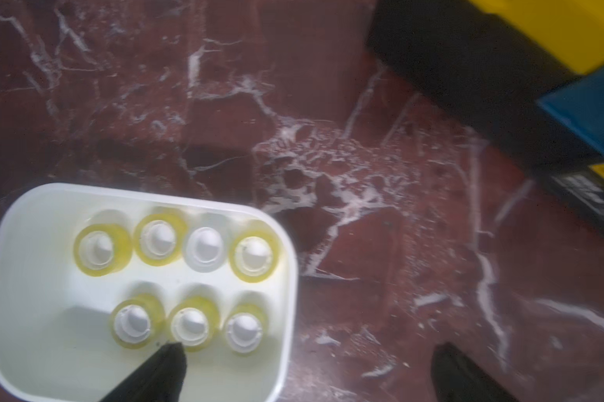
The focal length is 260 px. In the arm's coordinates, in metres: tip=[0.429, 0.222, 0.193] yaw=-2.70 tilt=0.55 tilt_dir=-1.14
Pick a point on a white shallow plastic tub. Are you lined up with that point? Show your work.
White shallow plastic tub: pixel (57, 360)
Going straight down, the gripper lands at: (307, 275)
Error right in the picture ≈ -0.233 m
Error up in the picture ≈ -0.072 m
Picture right, in the arm's axes = (cos(yaw), sin(yaw)) = (cos(-2.70), sin(-2.70)) = (-0.904, -0.427)
Picture up, in the arm's axes = (-sin(yaw), cos(yaw)) = (0.427, -0.904)
Move = error right × picture right + error up × picture up = -0.233 × (-0.904, -0.427) + (-0.072) × (0.427, -0.904) = (0.180, 0.165) m
New position = tip + move = (0.429, 0.222) + (0.180, 0.165) = (0.609, 0.387) m
Length of the move = √(0.180² + 0.165²) = 0.244 m
Lined up (within 0.02 m)? 0.244 ≥ 0.02, so no
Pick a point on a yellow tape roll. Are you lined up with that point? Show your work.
Yellow tape roll: pixel (104, 241)
Going straight down, the gripper lands at: (307, 275)
Error right in the picture ≈ -0.213 m
Error up in the picture ≈ 0.031 m
Picture right, in the arm's axes = (cos(yaw), sin(yaw)) = (cos(-2.70), sin(-2.70)) = (-0.904, -0.427)
Picture up, in the arm's axes = (-sin(yaw), cos(yaw)) = (0.427, -0.904)
Move = error right × picture right + error up × picture up = -0.213 × (-0.904, -0.427) + 0.031 × (0.427, -0.904) = (0.206, 0.063) m
New position = tip + move = (0.429, 0.222) + (0.206, 0.063) = (0.635, 0.285) m
Length of the move = √(0.206² + 0.063²) = 0.215 m
Lined up (within 0.02 m)? 0.215 ≥ 0.02, so no
